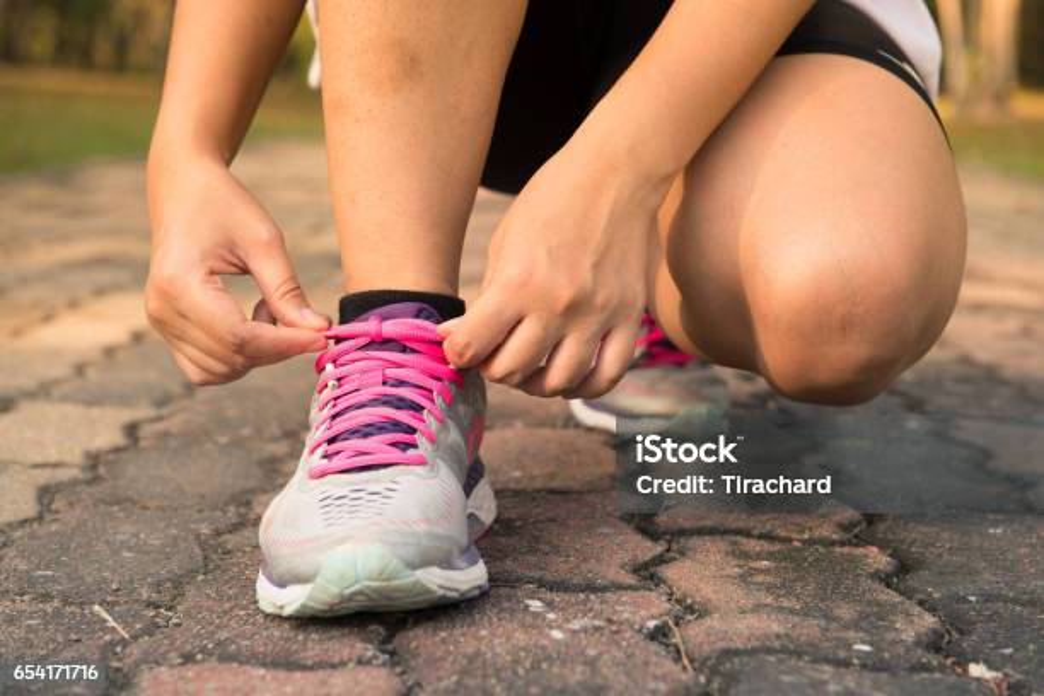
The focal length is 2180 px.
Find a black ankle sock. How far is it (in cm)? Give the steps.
Position in the image: (393, 297)
Edge pixels: (340, 304), (463, 302)
Size in pixels = sqrt((463 - 340)^2 + (304 - 302)^2) = 123 px
Actual size ≈ 6.1 cm
Depth = focal length * actual size / size in pixels = 2180 * 6.1 / 123 = 108.1 cm
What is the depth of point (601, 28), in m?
1.256
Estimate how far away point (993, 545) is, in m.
1.148
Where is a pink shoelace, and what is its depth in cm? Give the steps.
Position in the image: (379, 389)
Edge pixels: (321, 476), (423, 321)
Size in pixels = sqrt((423 - 321)^2 + (476 - 321)^2) = 186 px
Actual size ≈ 9.0 cm
Depth = focal length * actual size / size in pixels = 2180 * 9.0 / 186 = 105.5 cm
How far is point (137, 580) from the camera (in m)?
1.077
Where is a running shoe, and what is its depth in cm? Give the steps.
Position in the image: (382, 476)
Edge pixels: (348, 613), (423, 306)
Size in pixels = sqrt((423 - 348)^2 + (613 - 306)^2) = 316 px
Actual size ≈ 14.9 cm
Depth = focal length * actual size / size in pixels = 2180 * 14.9 / 316 = 102.8 cm
